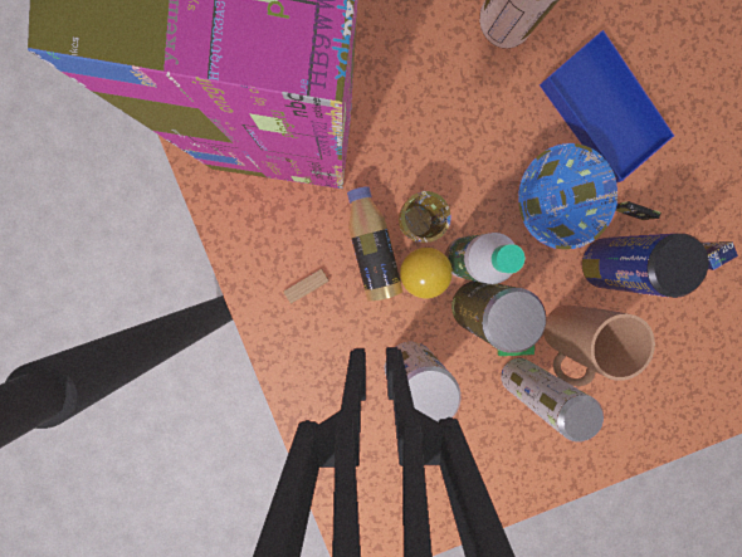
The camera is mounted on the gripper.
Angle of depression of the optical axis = 83°
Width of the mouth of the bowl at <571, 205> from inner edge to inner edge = 124 millimeters
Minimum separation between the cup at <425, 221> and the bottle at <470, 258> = 26 millimeters
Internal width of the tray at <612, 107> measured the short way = 91 millimeters
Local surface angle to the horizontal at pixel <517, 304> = 0°
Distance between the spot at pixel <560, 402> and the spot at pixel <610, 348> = 150 millimeters
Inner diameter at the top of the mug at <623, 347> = 73 millimeters
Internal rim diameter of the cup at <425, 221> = 53 millimeters
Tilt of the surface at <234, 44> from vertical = 90°
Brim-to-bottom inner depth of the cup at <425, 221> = 48 millimeters
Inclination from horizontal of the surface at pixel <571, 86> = 0°
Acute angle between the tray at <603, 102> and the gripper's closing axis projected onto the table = 51°
